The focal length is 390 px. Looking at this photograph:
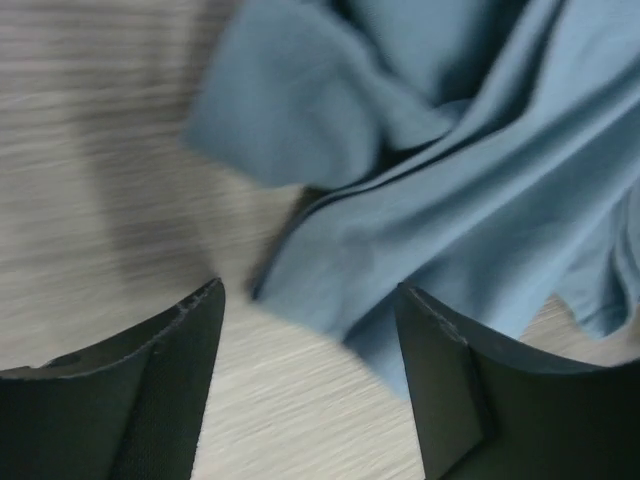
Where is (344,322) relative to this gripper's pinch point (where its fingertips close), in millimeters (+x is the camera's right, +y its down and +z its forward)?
(14, 20, 36)

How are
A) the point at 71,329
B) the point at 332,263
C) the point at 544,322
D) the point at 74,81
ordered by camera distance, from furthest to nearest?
the point at 544,322 > the point at 332,263 > the point at 71,329 > the point at 74,81

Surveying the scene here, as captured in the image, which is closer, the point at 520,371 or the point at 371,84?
the point at 520,371

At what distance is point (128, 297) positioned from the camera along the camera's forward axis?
135 mm

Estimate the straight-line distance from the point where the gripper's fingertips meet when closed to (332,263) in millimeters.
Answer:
24

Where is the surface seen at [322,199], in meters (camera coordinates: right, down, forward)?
(0.001, -0.017, 0.155)

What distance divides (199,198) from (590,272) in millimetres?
293

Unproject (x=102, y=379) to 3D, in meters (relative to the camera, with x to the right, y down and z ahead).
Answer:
(-0.035, 0.022, 0.063)

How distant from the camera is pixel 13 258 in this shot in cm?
11.5

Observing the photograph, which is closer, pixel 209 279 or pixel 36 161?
pixel 36 161

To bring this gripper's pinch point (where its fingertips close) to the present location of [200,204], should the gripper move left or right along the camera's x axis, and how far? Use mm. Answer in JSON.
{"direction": "left", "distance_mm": 38}

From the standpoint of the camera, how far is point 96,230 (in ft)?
0.402

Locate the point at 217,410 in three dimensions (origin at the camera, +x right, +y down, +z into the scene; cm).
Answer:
(-4.6, 7.4, 17.2)

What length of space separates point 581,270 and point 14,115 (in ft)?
1.083

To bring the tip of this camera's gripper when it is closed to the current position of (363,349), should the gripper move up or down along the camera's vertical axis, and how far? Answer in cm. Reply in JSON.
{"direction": "down", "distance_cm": 3.3}

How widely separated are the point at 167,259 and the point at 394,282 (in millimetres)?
97

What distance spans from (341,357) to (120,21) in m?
0.163

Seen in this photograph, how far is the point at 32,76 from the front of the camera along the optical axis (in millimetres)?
102

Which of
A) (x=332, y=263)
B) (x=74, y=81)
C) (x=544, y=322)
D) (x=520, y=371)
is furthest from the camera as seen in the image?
(x=544, y=322)

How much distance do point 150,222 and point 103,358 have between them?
0.201 feet

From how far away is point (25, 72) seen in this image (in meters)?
0.101

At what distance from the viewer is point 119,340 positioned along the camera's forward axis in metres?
0.089

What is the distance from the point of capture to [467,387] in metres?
0.081

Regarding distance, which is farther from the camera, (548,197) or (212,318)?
(548,197)

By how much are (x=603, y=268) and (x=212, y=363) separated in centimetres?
30.4

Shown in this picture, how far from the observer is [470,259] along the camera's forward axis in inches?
7.54

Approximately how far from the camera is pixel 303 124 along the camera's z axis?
0.129 metres
